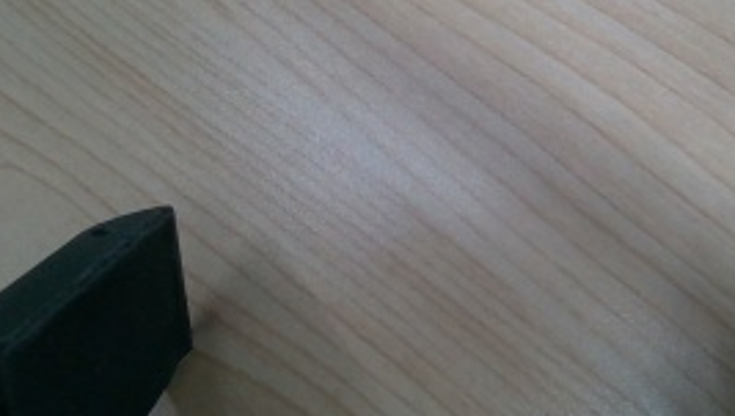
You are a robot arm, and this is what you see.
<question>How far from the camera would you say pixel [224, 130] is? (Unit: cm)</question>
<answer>11.8</answer>
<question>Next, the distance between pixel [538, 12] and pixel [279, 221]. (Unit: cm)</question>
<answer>7.0</answer>
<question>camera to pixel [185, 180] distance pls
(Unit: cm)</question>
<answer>11.4</answer>
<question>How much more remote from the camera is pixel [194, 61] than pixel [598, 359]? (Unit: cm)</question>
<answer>3.2</answer>
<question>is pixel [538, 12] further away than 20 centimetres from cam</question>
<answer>no</answer>
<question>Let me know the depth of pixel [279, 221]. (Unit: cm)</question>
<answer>10.9</answer>
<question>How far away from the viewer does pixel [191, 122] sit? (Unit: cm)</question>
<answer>11.9</answer>
